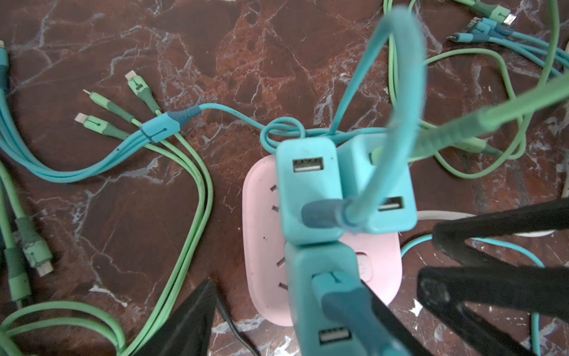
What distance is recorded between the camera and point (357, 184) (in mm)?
80

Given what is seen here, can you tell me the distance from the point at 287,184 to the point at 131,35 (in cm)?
19.0

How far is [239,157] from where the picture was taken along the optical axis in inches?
6.20

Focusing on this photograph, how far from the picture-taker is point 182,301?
139 mm

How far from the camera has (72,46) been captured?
16.0 centimetres

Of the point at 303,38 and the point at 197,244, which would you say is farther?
the point at 303,38

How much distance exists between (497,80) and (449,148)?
0.286 ft

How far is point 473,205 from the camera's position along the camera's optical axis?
0.168 meters

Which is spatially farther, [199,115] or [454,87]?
[454,87]

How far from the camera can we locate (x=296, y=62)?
17.4cm

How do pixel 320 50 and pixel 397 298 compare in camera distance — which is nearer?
pixel 397 298

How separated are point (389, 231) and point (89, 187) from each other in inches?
7.70

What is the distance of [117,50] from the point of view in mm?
162

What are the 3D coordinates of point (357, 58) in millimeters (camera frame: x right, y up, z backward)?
(67, 100, -180)

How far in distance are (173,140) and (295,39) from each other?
0.432ft

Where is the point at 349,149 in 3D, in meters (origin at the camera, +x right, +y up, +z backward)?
(0.028, 0.011, -0.083)

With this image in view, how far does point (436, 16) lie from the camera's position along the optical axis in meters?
0.194
